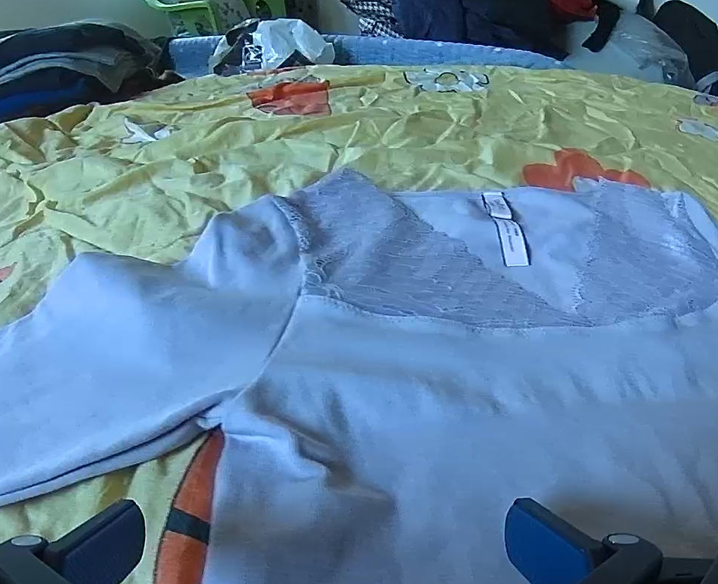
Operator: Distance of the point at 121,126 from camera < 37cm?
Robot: no
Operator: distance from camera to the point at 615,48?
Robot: 141.1cm
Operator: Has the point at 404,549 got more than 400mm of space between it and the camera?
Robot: no
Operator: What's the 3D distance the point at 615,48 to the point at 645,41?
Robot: 9.8cm
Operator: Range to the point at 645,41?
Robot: 137.6cm
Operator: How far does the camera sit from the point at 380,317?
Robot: 23.4cm
